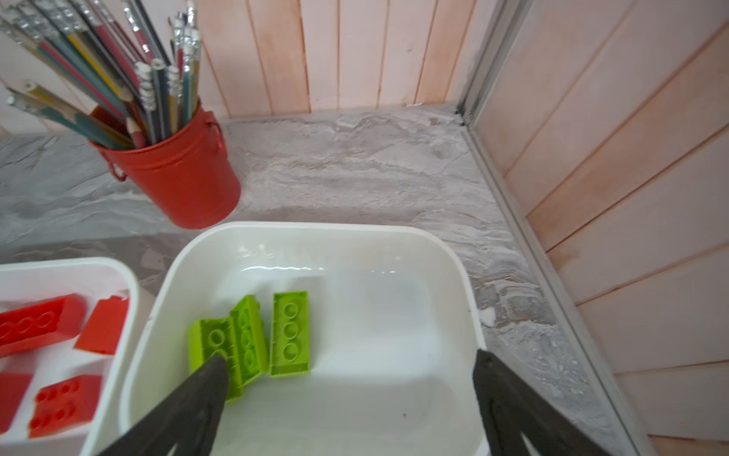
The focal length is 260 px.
**Question:** Which is further into the scene, the surface at (182, 214) or the surface at (505, 209)?
**Answer:** surface at (505, 209)

**Question:** How far apart, point to point, are the surface at (605, 368) and the surface at (106, 20), in cm? Just the number.
**Answer:** 53.0

**Question:** closer to camera: the surface at (422, 171) or the surface at (325, 333)?
**Answer:** surface at (325, 333)

